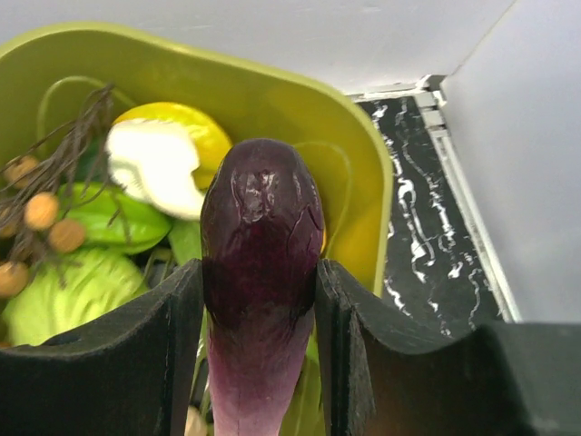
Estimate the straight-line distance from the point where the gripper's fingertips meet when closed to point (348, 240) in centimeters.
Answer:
17.5

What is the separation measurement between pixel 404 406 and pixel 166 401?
60 mm

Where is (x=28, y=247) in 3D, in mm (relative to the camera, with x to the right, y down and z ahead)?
(-176, 20, 258)

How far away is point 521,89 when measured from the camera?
1.383 feet

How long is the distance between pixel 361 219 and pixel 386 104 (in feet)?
0.849

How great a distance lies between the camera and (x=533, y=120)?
0.413m

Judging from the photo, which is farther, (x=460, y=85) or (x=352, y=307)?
(x=460, y=85)

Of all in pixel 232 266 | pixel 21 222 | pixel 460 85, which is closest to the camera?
pixel 232 266

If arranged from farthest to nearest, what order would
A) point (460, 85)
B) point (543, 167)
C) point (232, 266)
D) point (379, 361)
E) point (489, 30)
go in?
point (460, 85), point (489, 30), point (543, 167), point (232, 266), point (379, 361)

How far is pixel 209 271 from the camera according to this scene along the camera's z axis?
13.1cm

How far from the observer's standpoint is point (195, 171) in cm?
31.9

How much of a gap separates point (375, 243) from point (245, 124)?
0.516 ft

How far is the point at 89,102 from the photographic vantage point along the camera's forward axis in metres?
0.316

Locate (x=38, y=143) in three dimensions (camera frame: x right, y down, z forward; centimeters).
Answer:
(-19.5, -5.8, 29.9)

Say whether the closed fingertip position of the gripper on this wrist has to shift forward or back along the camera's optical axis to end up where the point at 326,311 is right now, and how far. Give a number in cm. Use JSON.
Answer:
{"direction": "back", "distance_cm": 3.2}

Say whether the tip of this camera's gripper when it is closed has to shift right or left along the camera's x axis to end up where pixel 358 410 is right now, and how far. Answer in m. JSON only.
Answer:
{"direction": "right", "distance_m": 0.025}

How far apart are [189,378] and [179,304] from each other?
0.029 meters

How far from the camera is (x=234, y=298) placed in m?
0.129

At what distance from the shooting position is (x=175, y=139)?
29.7 centimetres

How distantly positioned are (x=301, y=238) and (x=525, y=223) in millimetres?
414

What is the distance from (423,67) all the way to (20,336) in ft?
1.664

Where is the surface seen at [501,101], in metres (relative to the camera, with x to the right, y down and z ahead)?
(0.240, -0.133, 0.451)

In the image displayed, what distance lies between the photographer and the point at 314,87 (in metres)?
0.278

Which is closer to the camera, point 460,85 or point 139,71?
point 139,71

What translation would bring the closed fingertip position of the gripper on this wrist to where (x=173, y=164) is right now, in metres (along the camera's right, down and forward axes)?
(-0.077, -0.059, 0.145)

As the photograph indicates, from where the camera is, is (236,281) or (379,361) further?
(236,281)

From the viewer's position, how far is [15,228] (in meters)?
0.263
